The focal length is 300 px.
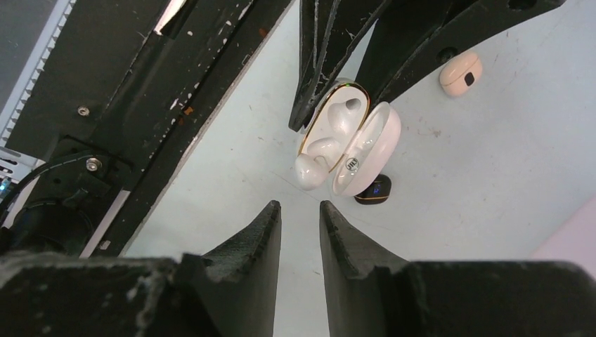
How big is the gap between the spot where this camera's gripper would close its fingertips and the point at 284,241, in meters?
0.31

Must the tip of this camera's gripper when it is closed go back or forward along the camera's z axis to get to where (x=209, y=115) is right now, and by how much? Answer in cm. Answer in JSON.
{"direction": "forward", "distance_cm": 18.8}

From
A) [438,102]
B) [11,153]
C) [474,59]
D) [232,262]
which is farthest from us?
[438,102]

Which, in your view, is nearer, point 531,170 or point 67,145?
point 67,145

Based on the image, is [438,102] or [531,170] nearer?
[438,102]

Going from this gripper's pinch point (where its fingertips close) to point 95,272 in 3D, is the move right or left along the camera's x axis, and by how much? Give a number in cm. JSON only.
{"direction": "left", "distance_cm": 2.3}

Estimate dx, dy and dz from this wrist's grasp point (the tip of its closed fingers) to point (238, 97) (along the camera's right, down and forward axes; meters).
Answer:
(-0.068, -0.097, 0.187)

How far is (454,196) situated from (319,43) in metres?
0.45

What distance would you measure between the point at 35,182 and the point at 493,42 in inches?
22.09

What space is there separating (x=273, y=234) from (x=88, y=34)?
280 millimetres

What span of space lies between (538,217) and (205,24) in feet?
2.24

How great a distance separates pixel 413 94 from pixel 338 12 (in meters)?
0.31

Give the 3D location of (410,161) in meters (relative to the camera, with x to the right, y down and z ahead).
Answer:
(0.160, -0.011, 0.442)

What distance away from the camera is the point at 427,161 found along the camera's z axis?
45.1 cm

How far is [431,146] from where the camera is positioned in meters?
0.44

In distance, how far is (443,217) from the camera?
0.52 meters

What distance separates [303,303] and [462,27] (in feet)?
1.61

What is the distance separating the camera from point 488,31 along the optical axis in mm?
114

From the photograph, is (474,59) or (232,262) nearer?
(232,262)

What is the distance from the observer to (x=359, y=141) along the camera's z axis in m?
0.15

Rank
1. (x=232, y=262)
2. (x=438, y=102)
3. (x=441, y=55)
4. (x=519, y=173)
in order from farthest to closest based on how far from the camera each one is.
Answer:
1. (x=519, y=173)
2. (x=438, y=102)
3. (x=441, y=55)
4. (x=232, y=262)

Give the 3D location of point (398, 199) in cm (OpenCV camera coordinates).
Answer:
(15.2, 4.7, 46.8)

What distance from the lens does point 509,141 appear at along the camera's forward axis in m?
0.48

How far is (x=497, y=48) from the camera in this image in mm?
400

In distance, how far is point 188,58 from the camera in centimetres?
30.3

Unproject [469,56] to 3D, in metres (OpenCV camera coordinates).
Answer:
(0.209, -0.139, 0.370)

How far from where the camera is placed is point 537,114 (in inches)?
18.56
